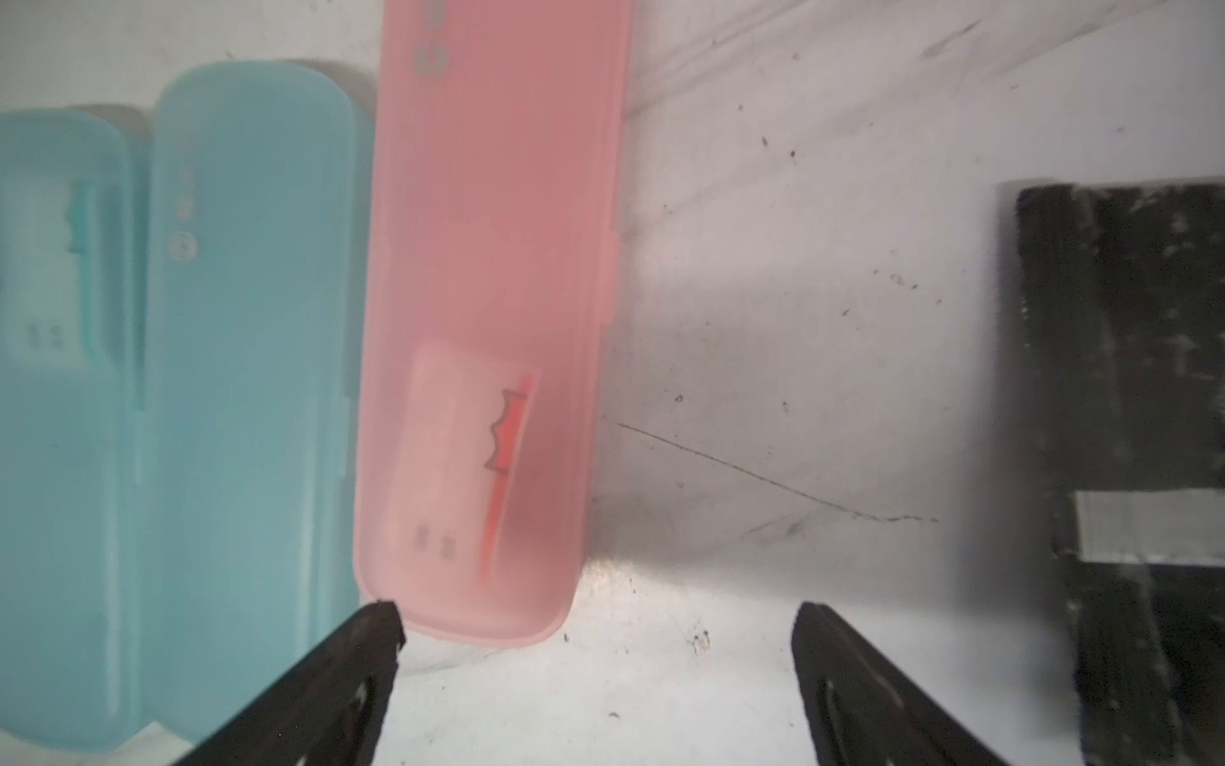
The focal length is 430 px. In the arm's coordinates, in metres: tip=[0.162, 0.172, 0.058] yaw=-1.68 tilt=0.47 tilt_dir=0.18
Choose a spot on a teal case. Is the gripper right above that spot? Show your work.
Teal case: pixel (91, 477)
Where the gripper would land: (622, 546)
Offset right in the image ≈ -0.187 m
Offset up in the image ≈ 0.018 m
Image right, in the arm's axes = (cos(yaw), sin(yaw)) = (cos(-1.68), sin(-1.68)) = (-0.109, -0.994)
Image up, in the arm's axes = (-sin(yaw), cos(yaw)) = (0.994, -0.109)
Move = offset right * image right + offset up * image up = -0.187 * (-0.109, -0.994) + 0.018 * (0.994, -0.109) = (0.038, 0.184) m
Goal = tip + move = (0.162, 0.172) + (0.038, 0.184) = (0.200, 0.356) m
Length of the move = sqrt(0.038^2 + 0.184^2) = 0.188 m
Lined up (within 0.02 m)? 0.188 >= 0.02, so no
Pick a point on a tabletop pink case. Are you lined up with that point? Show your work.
Tabletop pink case: pixel (491, 293)
Where the gripper would land: (622, 546)
Offset right in the image ≈ -0.039 m
Offset up in the image ≈ 0.075 m
Image right, in the arm's axes = (cos(yaw), sin(yaw)) = (cos(-1.68), sin(-1.68)) = (-0.109, -0.994)
Image up, in the arm's axes = (-sin(yaw), cos(yaw)) = (0.994, -0.109)
Move = offset right * image right + offset up * image up = -0.039 * (-0.109, -0.994) + 0.075 * (0.994, -0.109) = (0.079, 0.031) m
Goal = tip + move = (0.162, 0.172) + (0.079, 0.031) = (0.241, 0.203) m
Length of the move = sqrt(0.079^2 + 0.031^2) = 0.085 m
Lined up (within 0.02 m)? 0.085 >= 0.02, so no
